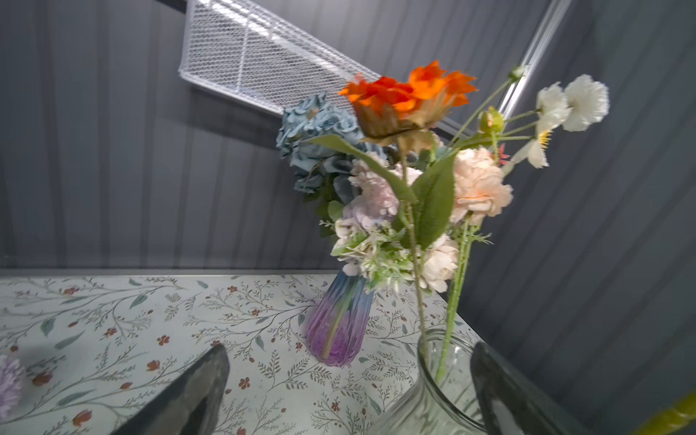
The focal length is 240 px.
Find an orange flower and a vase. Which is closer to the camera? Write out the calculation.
Orange flower: pixel (83, 417), depth ≈ 27.6 cm
Vase: pixel (339, 319), depth ≈ 40.8 cm
Comparison: 27.6 < 40.8
Answer: orange flower
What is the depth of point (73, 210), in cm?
41.2
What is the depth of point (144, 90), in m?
0.384
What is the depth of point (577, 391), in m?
0.542
